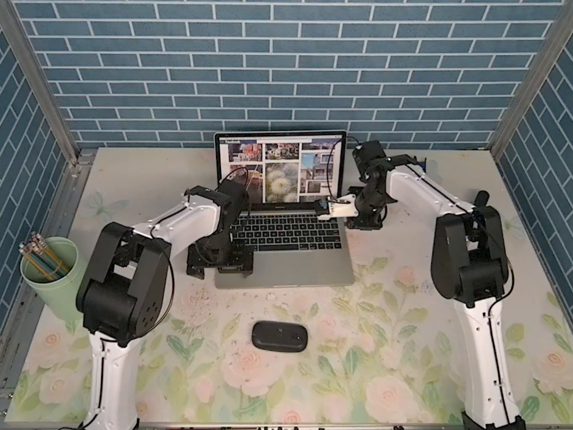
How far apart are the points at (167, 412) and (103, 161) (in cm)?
69.8
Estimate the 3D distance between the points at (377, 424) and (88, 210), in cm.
80.6
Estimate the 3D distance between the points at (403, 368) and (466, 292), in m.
0.294
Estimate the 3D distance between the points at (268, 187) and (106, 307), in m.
0.575
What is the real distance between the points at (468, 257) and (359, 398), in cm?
36.8
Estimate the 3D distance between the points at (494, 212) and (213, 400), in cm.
58.9
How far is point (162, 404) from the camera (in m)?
0.822
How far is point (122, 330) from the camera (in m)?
0.551
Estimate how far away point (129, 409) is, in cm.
64.8
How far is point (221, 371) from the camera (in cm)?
85.7
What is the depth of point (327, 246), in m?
1.030
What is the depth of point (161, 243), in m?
0.578
